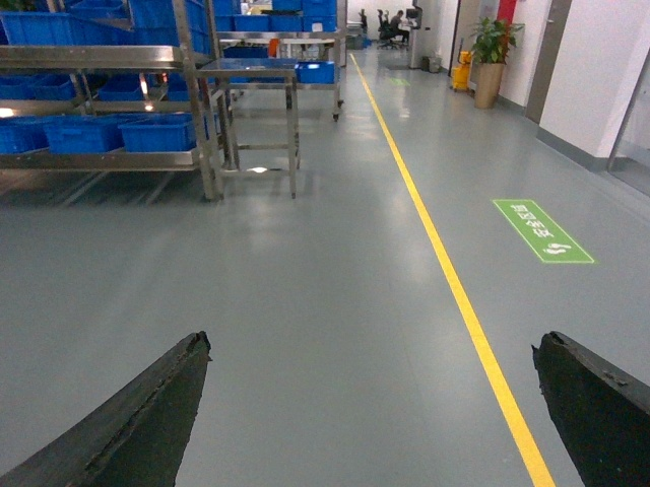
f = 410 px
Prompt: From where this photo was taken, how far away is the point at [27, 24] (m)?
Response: 2.037 m

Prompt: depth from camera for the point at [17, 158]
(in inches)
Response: 90.0 in

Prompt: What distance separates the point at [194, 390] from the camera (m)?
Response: 0.092 m

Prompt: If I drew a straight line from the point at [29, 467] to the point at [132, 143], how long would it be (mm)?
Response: 2575 mm

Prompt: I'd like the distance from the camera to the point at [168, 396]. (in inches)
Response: 3.1 in

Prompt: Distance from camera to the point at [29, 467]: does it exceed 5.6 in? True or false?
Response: False

